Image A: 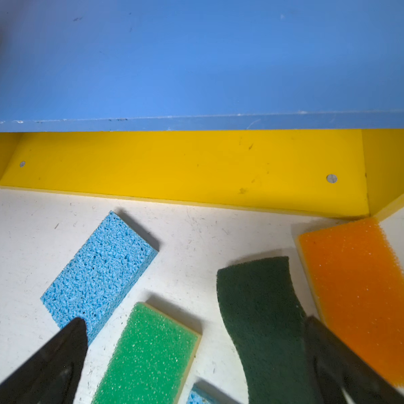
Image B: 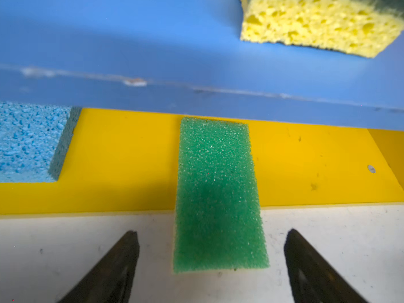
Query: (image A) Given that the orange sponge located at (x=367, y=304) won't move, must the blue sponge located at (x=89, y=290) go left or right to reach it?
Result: right
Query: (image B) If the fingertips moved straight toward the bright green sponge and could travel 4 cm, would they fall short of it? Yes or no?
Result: yes
